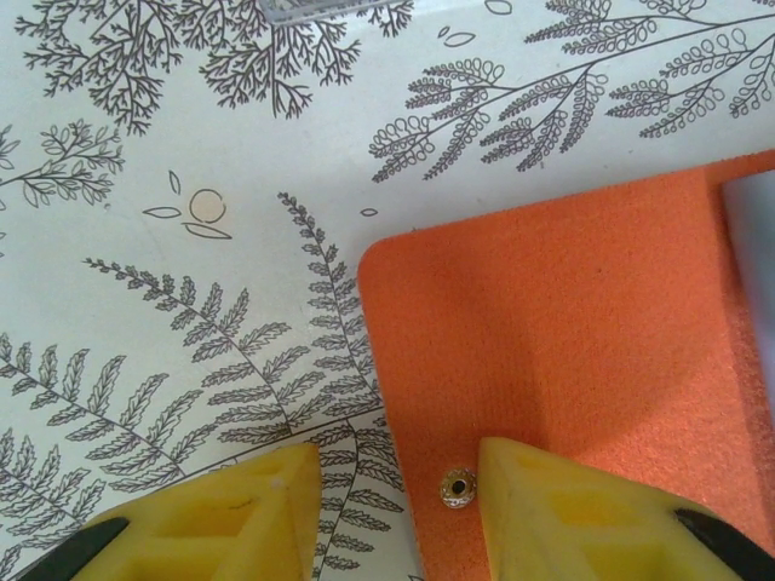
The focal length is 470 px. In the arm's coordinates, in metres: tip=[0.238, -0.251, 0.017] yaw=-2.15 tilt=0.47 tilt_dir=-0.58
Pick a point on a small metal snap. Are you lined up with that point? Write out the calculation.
Small metal snap: at (457, 488)
Spot straight below the gripper: (400, 462)
Gap right in the image ≈ 0.011 m
Gap up in the image ≈ -0.006 m
Image right, in the arm's axes = (cos(yaw), sin(yaw)) = (cos(-2.15), sin(-2.15)) = (-0.547, -0.837)
Image up, in the arm's axes = (-sin(yaw), cos(yaw)) = (0.837, -0.547)
Move = gap right × image right + gap up × image up = 0.011 × (-0.547, -0.837) + (-0.006) × (0.837, -0.547) = (-0.011, -0.006) m
Goal = tip + move = (0.238, -0.251) + (-0.011, -0.006) = (0.227, -0.257) m
Length of the move = √((-0.011)² + (-0.006)²) = 0.013 m
Lined up (within 0.02 m)? 0.013 < 0.02, so yes
